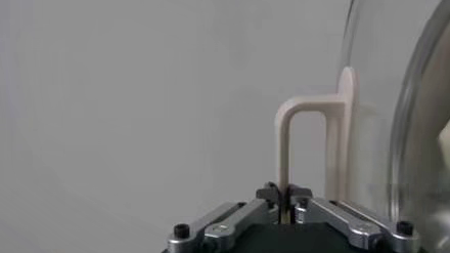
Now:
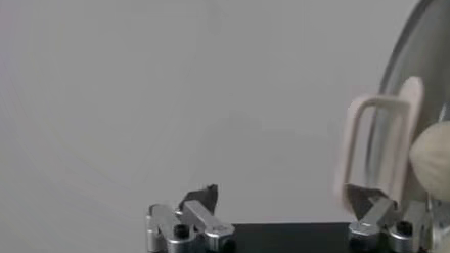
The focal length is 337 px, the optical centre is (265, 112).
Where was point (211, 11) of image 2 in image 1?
out of view
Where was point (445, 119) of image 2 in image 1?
out of view
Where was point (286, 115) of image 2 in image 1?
[303, 90]
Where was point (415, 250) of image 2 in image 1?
on the gripper
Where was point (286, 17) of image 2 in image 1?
out of view
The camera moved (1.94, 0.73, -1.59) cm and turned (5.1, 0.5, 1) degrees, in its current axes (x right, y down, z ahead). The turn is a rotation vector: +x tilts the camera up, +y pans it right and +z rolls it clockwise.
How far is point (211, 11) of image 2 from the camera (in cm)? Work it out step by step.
In image 1: out of view, so can't triangulate
Estimated depth ≈ 53.7 cm
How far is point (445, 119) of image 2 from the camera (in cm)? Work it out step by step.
In image 1: out of view, so can't triangulate
Estimated depth ≈ 33.1 cm
